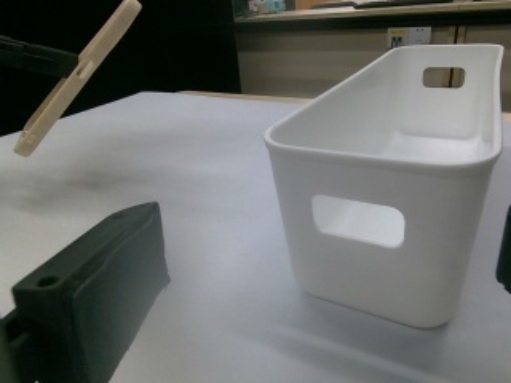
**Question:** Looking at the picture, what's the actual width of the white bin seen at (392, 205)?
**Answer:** 8.6 cm.

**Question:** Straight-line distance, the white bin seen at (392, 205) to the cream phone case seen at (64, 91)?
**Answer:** 30.6 cm.

